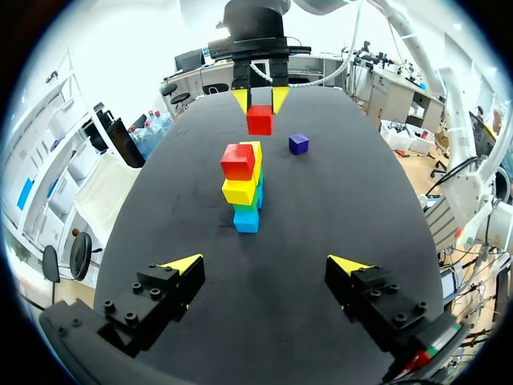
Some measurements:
**Question:** If a cord tied at the lens exactly reached the red cube at column 237, row 160, would it be too short for the purple cube at column 298, row 142?
**Answer:** yes

**Question:** In image coordinates where y increases downward, which object has the bigger y value: the red cube at column 237, row 160 or the blue cube at column 244, row 220?
**Answer:** the blue cube

